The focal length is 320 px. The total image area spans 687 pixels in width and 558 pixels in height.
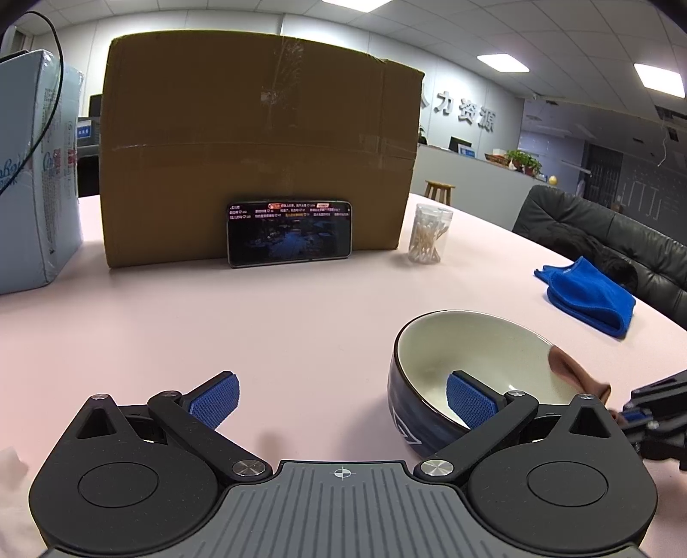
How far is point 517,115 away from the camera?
15.446 feet

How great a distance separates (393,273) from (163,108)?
343mm

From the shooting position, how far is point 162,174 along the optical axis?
298 mm

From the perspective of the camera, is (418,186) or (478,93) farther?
(478,93)

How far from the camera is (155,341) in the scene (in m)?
0.22

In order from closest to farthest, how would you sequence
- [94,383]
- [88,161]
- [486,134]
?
[94,383]
[88,161]
[486,134]

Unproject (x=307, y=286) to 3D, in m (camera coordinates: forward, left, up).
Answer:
(0.340, 0.039, 0.011)

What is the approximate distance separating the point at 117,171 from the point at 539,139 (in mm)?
6722

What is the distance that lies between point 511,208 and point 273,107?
3718mm

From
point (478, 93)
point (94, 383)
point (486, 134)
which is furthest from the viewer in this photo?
point (486, 134)

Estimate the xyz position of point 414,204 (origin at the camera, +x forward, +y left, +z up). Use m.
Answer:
(0.921, -0.212, 0.278)

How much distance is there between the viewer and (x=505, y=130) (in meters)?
4.78

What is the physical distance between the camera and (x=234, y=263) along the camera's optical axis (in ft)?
1.17

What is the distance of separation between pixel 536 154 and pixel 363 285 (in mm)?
6441

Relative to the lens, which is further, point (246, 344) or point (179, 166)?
point (179, 166)

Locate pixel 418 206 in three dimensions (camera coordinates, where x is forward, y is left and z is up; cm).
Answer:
(44.8, -10.9, 13.3)

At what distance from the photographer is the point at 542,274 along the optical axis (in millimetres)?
486

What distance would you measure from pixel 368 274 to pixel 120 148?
332 millimetres

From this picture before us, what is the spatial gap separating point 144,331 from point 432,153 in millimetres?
3204

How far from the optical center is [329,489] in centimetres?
5.1

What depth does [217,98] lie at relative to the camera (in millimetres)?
286

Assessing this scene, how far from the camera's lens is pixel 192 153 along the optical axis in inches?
11.94

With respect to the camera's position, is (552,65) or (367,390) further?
(552,65)
